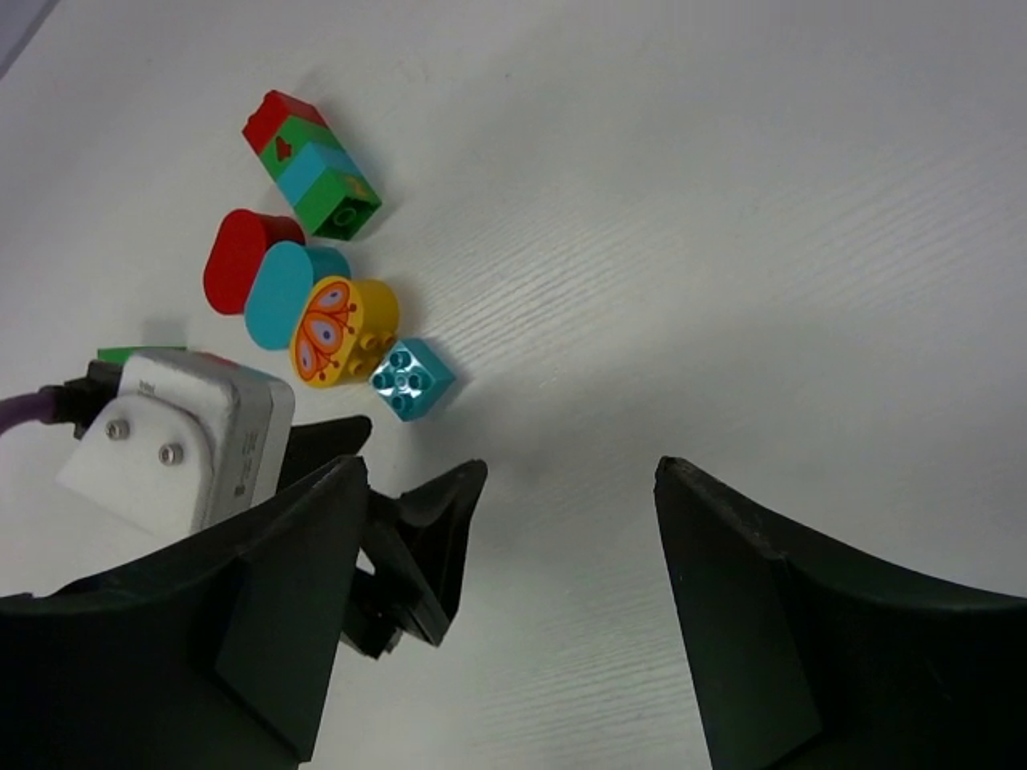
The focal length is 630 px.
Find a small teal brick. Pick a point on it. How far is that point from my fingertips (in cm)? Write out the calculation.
Where the fingertips would meet: pixel (508, 471), depth ≈ 14.9 cm
Small teal brick: pixel (411, 377), depth ≈ 32.3 cm
Forward = object depth − fingertip depth = 32.3 − 14.9 = 17.4 cm
Right of the fingertips ≈ -4.9 cm
Down from the fingertips ≈ -2.3 cm
Distance = √(forward² + right² + down²) = √(17.4² + (-4.9)² + (-2.3)²) = 18.2 cm
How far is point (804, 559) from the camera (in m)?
0.084
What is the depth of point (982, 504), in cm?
24.3
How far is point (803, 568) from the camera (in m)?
0.080
